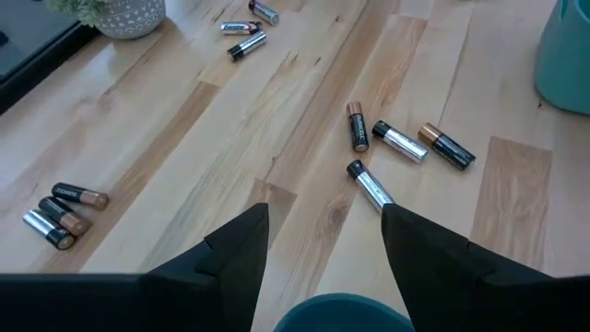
1. Robot, is the dark battery near (x=447, y=148) under 5.7 in from your finger tips?
No
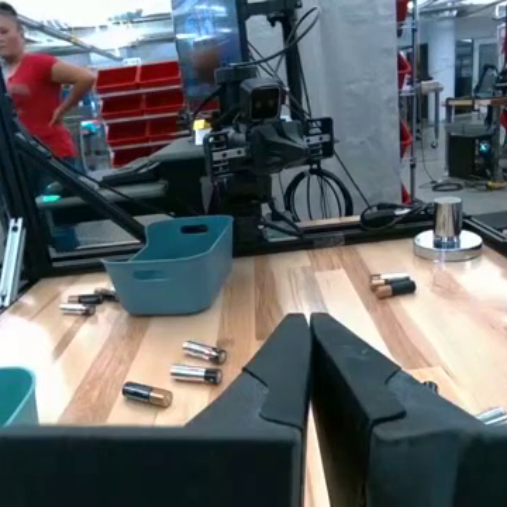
2. Robot, is the black-and-silver battery near (x=190, y=373) under 30 in from your finger tips?
Yes
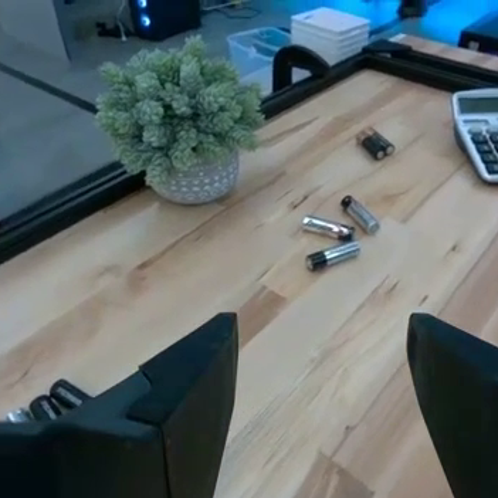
3. Robot, is the silver battery near (x=366, y=220) under 5.6 in from your finger tips?
No
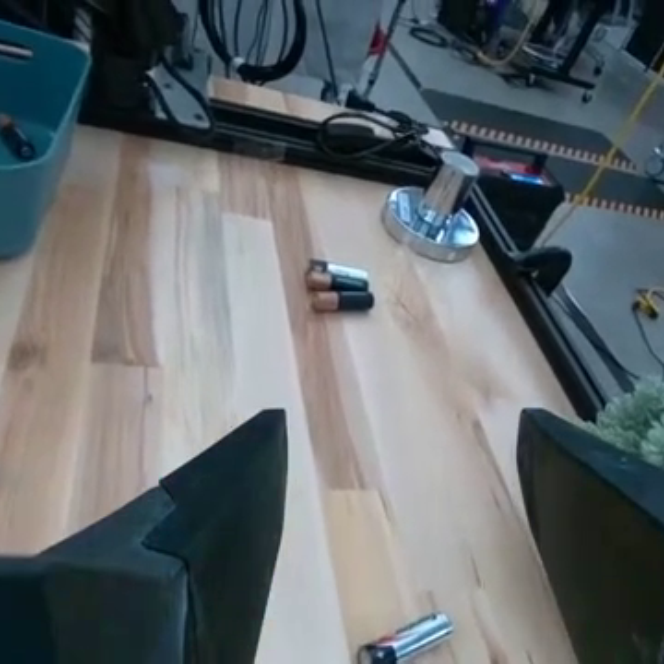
4. Robot, is the silver-and-black battery near (x=432, y=628) under 18 in from your finger tips?
Yes
